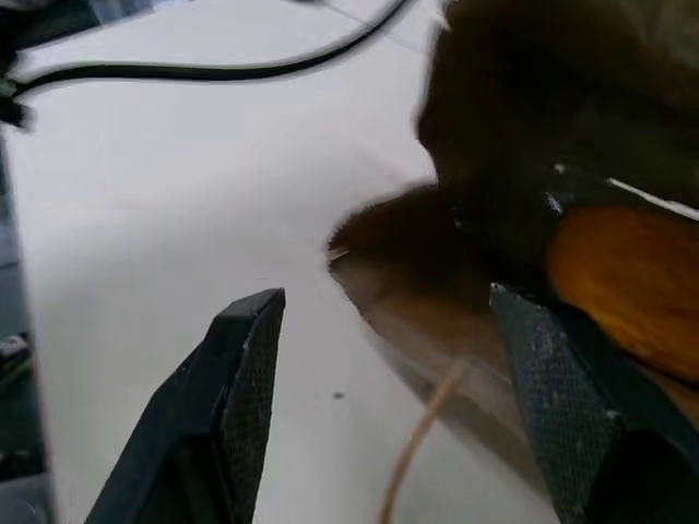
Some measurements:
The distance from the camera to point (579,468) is 0.064 meters.
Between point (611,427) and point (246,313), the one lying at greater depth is point (246,313).
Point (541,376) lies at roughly 0.076 meters from the camera.
